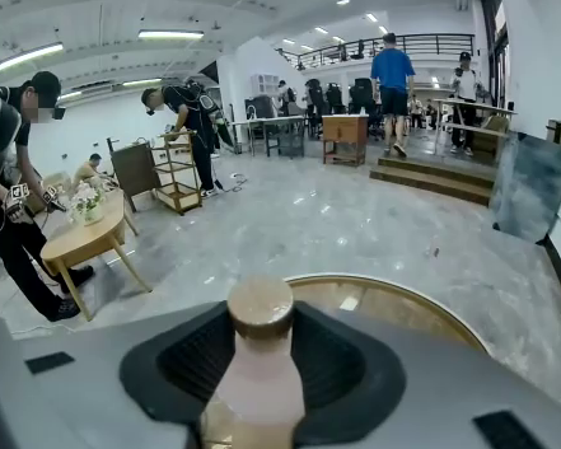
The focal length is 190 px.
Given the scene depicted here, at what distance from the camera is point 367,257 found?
44.15 inches

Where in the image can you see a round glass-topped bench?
[434, 310]

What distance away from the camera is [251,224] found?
5.053ft

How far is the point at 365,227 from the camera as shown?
139.4 cm

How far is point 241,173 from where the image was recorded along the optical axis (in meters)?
2.810

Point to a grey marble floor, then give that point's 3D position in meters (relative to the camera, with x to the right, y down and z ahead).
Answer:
(369, 215), at (0.737, -0.065, 1.528)

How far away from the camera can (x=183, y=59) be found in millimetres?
3539

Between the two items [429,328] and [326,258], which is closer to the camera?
[429,328]

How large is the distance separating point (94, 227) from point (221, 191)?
62.06 inches

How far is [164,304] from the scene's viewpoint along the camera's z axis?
2.931 feet

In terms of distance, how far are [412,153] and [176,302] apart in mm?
3122

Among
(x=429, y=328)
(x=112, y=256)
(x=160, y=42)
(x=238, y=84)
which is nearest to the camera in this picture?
(x=429, y=328)

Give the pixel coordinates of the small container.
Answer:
(262, 394)

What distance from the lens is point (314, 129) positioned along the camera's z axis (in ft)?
12.417

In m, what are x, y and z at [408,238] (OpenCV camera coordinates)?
(0.893, 0.110, 1.222)

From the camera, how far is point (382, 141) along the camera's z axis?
3.020 m

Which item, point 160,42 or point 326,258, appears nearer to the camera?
point 326,258

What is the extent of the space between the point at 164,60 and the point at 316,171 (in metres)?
4.810

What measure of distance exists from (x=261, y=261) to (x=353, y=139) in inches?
87.46

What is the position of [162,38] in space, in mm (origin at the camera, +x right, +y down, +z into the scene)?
(-2191, -3451, 2270)
